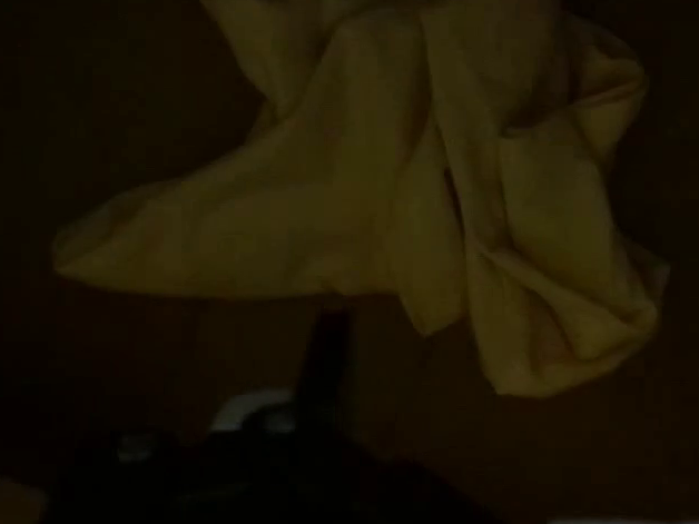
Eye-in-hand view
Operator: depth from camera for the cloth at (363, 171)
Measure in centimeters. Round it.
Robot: 31 cm from the camera.
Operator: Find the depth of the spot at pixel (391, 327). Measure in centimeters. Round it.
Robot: Roughly 37 cm from the viewpoint.
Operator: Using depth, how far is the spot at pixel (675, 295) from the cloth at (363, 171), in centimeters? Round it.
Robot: They're about 16 cm apart.
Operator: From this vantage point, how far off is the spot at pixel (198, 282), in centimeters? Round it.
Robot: Depth: 34 cm.
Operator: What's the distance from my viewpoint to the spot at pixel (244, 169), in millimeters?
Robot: The camera is 321 mm from the spot at pixel (244, 169).
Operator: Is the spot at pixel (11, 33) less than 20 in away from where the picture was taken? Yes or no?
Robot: Yes
